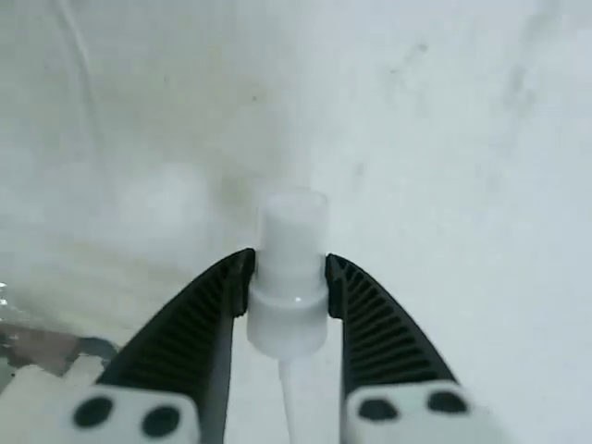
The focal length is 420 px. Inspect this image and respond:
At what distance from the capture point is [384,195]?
156 millimetres

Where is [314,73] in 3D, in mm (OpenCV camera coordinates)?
(3, -49, 137)

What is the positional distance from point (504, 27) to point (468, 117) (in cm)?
2.8

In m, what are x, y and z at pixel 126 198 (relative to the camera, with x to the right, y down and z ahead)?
(-0.068, -0.009, 0.160)

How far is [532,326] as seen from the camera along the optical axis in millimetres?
180

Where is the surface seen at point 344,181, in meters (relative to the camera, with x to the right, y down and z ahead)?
(0.015, -0.015, 0.154)

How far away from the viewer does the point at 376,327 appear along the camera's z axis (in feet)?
0.34

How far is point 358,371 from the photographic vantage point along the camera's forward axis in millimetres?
91

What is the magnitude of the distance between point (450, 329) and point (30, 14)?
0.638 feet

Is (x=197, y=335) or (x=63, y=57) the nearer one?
(x=197, y=335)

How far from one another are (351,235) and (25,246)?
0.13 meters

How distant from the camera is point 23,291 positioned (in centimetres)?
18.3

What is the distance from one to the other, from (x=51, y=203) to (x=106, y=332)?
6.5cm

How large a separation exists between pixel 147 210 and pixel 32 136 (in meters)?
0.05

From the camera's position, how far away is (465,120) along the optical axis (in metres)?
0.14

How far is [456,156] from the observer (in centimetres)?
14.8

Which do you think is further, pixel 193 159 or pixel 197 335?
pixel 193 159

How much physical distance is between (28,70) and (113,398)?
119 mm

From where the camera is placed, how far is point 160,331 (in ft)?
0.32

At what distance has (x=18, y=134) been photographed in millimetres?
150
